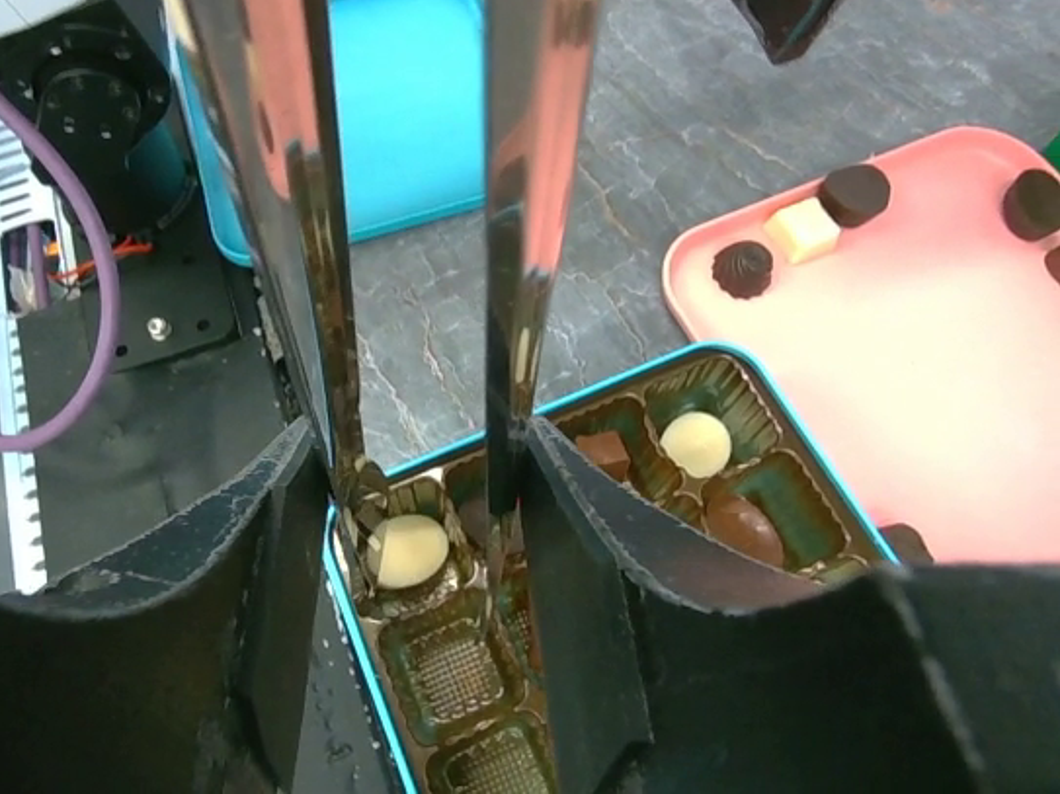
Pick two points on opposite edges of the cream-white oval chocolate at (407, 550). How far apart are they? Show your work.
True size: about 2.8 cm
Edge pixels: (396, 515), (419, 584)
Apparent size = sqrt((419 - 396)^2 + (584 - 515)^2) = 73 px
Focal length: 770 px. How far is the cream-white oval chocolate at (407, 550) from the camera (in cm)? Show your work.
Distance = focal length * true size / apparent size = 770 * 2.8 / 73 = 29.5 cm
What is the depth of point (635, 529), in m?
0.089
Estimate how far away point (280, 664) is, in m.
0.093
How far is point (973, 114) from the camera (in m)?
0.425
